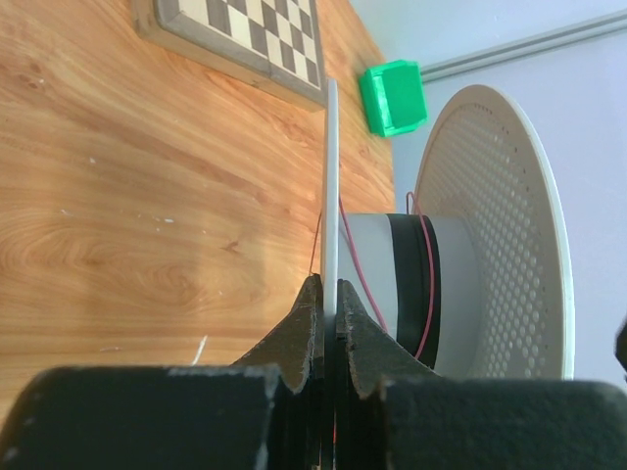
what is distance of the spot at pixel (385, 336) to the camera
[A] 9.4 centimetres
[B] 5.0 centimetres
Answer: A
what is distance of the spot at pixel (21, 232) to the camera
[A] 8.3 centimetres
[B] 23.4 centimetres
[C] 14.0 centimetres
[D] 5.0 centimetres
Answer: B
what is distance of the spot at pixel (317, 198) to the camera
[A] 16.5 centimetres
[B] 55.3 centimetres
[C] 30.2 centimetres
Answer: B
what is distance of the spot at pixel (427, 175) to the camera
[A] 22.9 centimetres
[B] 11.2 centimetres
Answer: A
what is distance of the spot at pixel (139, 317) to the camera
[A] 127.0 centimetres
[B] 29.3 centimetres
[C] 61.0 centimetres
Answer: B
what is distance of the spot at pixel (99, 406) to the camera
[A] 3.2 centimetres
[B] 6.9 centimetres
[C] 1.5 centimetres
Answer: A
Along the viewing direction, how far away is the spot at pixel (439, 290)?
[A] 8.4 centimetres
[B] 16.6 centimetres
Answer: B
Distance from the spot at pixel (139, 317) to the spot at pixel (99, 406)?
[A] 28.3 centimetres
[B] 14.5 centimetres
[C] 7.4 centimetres
Answer: A
